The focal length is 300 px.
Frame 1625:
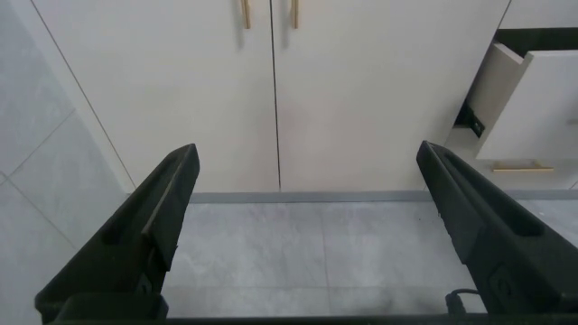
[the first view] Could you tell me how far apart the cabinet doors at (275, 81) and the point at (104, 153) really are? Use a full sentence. Measured in 3D, the distance from the cabinet doors at (275, 81) to the point at (104, 153) is 48.7 cm.
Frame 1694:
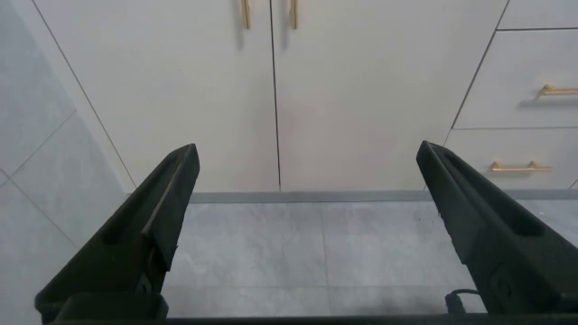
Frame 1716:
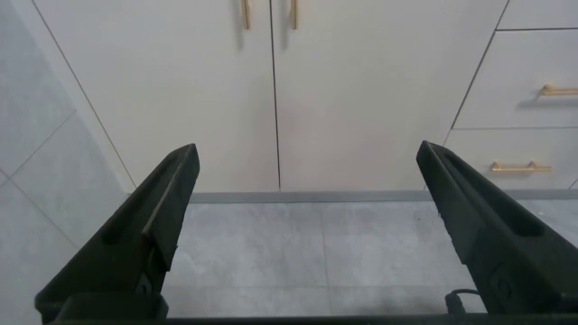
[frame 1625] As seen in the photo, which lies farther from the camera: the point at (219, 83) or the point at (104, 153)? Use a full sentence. For the point at (219, 83) versus the point at (104, 153), the deeper object is the point at (104, 153).
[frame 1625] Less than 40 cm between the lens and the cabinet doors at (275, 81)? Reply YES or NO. NO
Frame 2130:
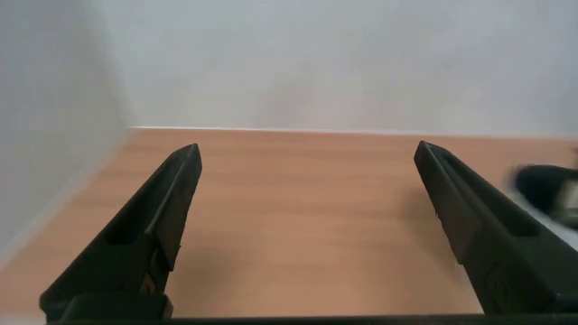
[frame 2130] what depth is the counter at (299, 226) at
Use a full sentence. Judging by eye, the counter at (299, 226) is 59.9 cm from the camera.
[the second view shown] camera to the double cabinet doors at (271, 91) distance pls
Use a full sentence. The depth of the double cabinet doors at (271, 91) is 63.4 cm.
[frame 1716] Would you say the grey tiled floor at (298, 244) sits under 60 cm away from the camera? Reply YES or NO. NO
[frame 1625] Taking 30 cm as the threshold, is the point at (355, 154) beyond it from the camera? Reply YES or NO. YES
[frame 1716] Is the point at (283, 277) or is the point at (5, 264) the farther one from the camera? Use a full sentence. Of the pair the point at (283, 277) and the point at (5, 264), the one farther out is the point at (283, 277).
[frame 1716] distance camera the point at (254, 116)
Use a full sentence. The distance between the lens and the point at (254, 116) is 68.0 cm.
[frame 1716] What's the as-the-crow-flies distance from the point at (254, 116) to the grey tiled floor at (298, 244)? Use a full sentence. The point at (254, 116) and the grey tiled floor at (298, 244) are 41.7 cm apart.
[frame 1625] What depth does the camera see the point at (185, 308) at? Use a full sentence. The estimated depth of the point at (185, 308) from the camera is 75.4 cm.
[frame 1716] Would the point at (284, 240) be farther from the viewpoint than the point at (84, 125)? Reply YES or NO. YES
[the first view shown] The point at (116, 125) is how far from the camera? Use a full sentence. The estimated depth of the point at (116, 125) from the camera is 68.3 cm.
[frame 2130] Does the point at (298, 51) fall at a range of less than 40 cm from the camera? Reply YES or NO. NO
